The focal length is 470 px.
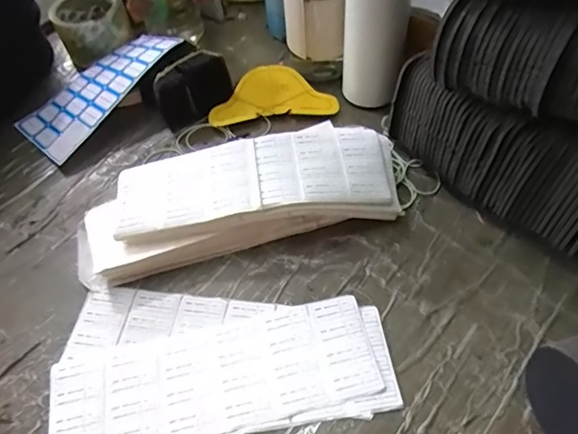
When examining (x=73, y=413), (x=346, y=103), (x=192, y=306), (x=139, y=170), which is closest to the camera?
(x=73, y=413)

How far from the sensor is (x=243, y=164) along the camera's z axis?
17.23 inches

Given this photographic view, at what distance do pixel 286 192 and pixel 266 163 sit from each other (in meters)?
0.038

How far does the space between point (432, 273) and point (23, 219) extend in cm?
40.6

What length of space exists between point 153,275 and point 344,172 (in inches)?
7.81

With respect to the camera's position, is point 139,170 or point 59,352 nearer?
point 59,352

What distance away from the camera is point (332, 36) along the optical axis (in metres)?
0.507

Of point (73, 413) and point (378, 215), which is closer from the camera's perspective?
point (73, 413)

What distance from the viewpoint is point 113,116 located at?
20.68 inches

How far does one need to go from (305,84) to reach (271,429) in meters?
0.376

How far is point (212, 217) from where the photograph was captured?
1.354ft

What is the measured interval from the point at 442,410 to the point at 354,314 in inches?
3.80

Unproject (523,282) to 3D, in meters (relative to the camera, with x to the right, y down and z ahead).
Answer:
(0.202, 0.056, 0.402)

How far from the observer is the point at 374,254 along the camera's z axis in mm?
430

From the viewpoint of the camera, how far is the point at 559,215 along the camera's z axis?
1.263 feet

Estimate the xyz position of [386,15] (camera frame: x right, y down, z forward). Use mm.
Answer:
(95, -196, 455)

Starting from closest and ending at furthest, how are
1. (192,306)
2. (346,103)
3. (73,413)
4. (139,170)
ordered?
(73,413) < (192,306) < (139,170) < (346,103)

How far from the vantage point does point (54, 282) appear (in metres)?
0.430

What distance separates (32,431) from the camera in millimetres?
355

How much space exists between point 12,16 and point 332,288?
480 millimetres

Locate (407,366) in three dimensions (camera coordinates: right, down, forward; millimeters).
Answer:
(93, 117, 367)

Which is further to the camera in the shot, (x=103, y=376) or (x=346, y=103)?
(x=346, y=103)

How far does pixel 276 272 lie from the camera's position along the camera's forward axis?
42.6 cm
